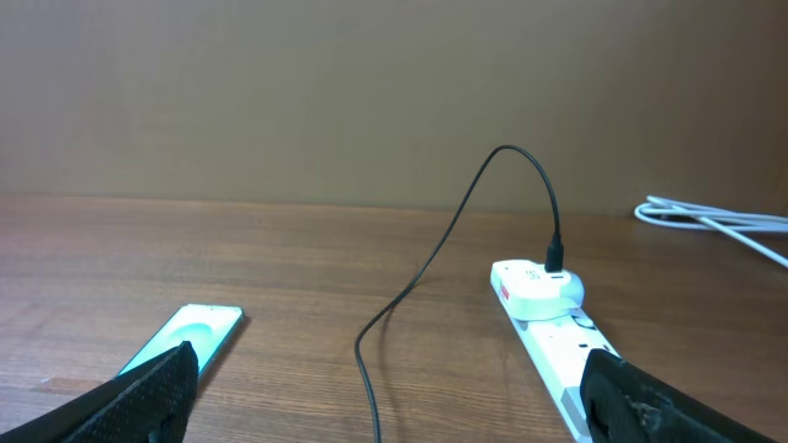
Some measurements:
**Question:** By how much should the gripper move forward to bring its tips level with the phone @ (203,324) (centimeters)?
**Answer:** 22.5

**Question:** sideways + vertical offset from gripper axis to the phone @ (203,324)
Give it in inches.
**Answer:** left by 6.9, down by 6.8

